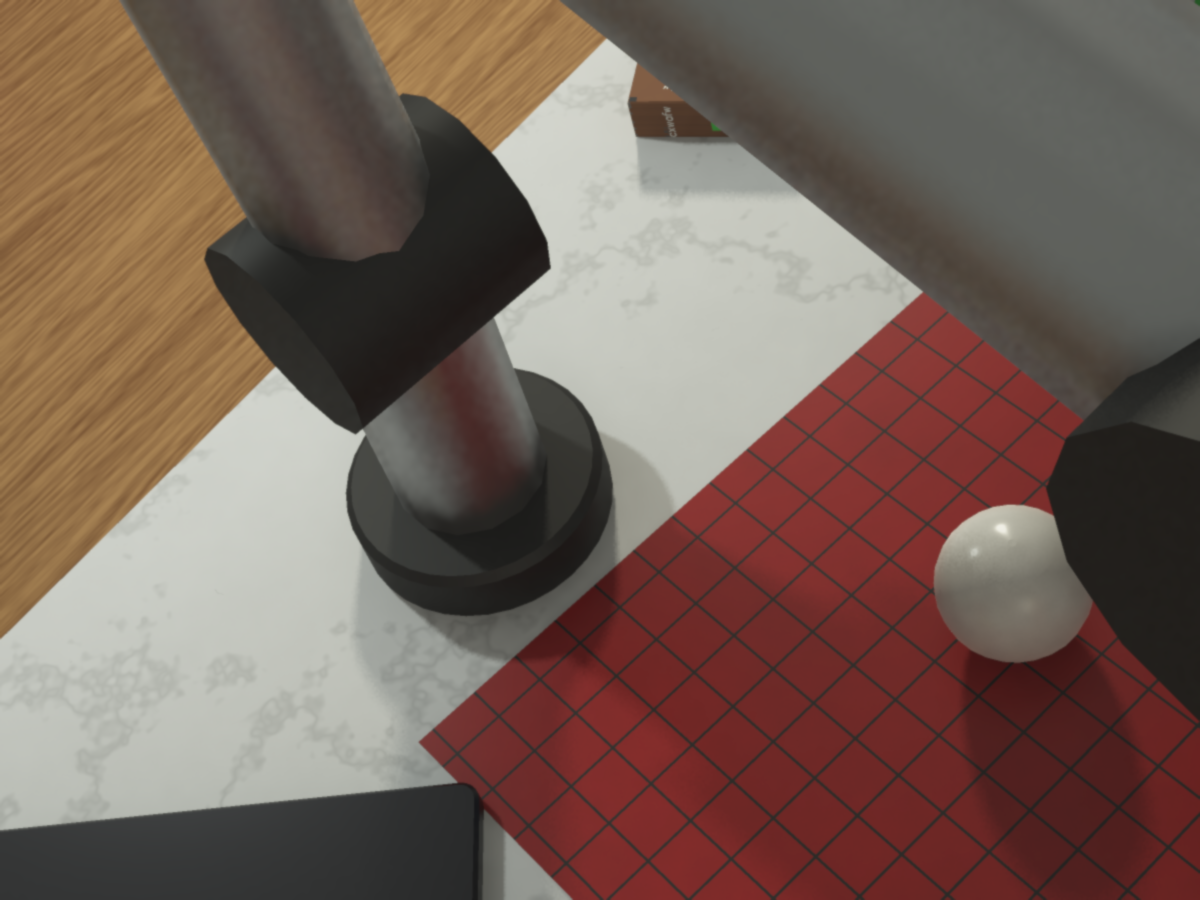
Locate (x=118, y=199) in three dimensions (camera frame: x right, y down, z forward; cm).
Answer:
(-58.0, -30.2, 229.2)

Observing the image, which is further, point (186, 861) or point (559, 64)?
point (559, 64)

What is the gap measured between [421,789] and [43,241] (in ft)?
5.230

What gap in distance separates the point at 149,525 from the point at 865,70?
0.695 m

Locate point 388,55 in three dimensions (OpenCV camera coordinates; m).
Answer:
(-0.261, -0.486, 2.344)

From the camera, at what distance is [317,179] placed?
710mm

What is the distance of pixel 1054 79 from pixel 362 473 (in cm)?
62.6

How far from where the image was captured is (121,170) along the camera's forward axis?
2.320 metres

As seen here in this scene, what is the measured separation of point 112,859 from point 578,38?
5.253 feet

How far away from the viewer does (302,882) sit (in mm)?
835

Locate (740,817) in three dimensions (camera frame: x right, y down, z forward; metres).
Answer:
(0.061, 0.159, 0.826)

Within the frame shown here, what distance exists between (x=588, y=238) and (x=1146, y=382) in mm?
718

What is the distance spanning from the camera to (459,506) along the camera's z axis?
34.52 inches

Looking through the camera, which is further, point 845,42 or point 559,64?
point 559,64

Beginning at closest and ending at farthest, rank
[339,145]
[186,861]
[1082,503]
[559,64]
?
[1082,503], [339,145], [186,861], [559,64]

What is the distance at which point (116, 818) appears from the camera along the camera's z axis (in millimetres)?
873

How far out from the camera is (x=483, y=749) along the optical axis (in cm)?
86.8

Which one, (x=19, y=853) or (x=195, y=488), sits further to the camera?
(x=195, y=488)

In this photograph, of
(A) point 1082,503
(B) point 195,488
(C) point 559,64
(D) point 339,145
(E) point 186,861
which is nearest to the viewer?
(A) point 1082,503

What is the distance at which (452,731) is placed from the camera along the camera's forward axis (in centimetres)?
87.7

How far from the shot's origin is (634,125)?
1.059 m

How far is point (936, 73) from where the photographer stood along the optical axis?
34.6 centimetres

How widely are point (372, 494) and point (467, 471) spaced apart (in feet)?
0.270
